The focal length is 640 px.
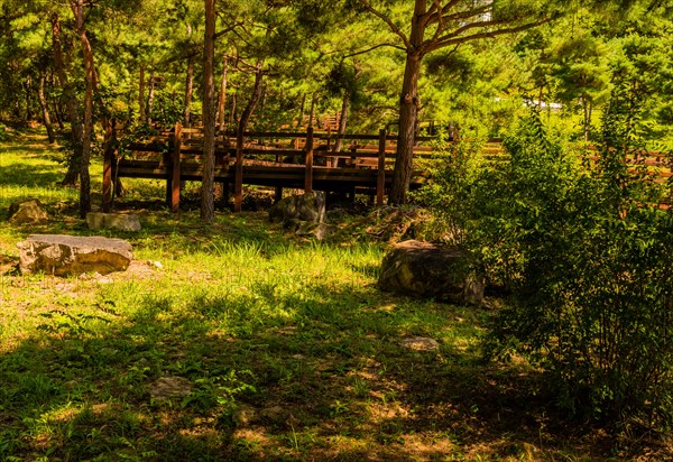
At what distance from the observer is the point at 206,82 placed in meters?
13.9

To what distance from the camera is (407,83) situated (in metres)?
14.7

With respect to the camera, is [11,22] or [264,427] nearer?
[264,427]

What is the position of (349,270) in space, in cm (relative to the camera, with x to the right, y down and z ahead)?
(21, 65, 1041)

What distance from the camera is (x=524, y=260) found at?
514 centimetres

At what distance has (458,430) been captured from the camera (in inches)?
194

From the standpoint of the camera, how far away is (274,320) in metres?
7.31

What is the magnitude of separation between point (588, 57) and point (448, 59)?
36.7 feet

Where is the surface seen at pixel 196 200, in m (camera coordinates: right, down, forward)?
(-3.84, -0.85, 17.61)

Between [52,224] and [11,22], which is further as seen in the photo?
[11,22]

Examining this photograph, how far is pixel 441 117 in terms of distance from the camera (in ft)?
66.9

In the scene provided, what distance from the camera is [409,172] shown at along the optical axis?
1543 cm

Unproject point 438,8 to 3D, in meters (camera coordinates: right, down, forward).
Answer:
(2.10, -4.61, 13.26)

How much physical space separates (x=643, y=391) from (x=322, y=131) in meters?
30.4

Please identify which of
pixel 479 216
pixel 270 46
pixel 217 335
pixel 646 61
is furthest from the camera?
pixel 646 61

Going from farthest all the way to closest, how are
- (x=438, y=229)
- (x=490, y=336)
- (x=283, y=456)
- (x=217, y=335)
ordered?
(x=438, y=229)
(x=217, y=335)
(x=490, y=336)
(x=283, y=456)

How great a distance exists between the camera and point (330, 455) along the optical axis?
14.4ft

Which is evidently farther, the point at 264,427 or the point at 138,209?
the point at 138,209

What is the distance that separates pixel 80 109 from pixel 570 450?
15.8 metres

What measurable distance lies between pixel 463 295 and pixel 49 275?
5693 mm

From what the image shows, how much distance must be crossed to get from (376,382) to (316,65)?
1090 centimetres

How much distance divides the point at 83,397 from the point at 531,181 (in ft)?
12.7

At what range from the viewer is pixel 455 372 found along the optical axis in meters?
6.11
